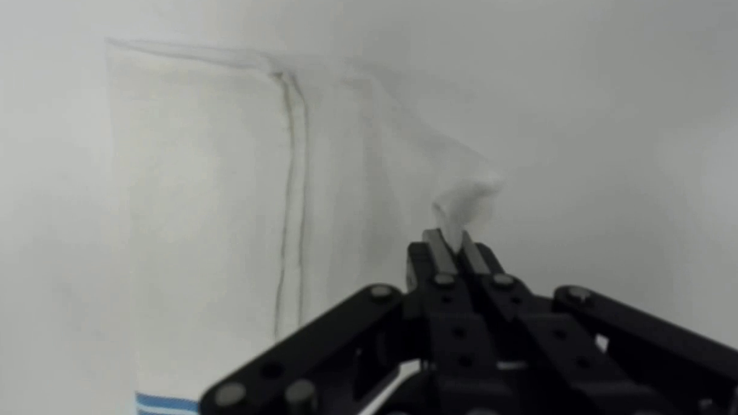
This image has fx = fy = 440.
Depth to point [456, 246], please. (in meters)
0.155 meters
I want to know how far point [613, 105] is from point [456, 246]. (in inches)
3.8 inches
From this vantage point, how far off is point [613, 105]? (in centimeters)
18.8 centimeters
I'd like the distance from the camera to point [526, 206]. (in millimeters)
211 millimeters
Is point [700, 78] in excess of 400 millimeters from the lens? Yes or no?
no
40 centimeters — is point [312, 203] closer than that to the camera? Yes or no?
yes
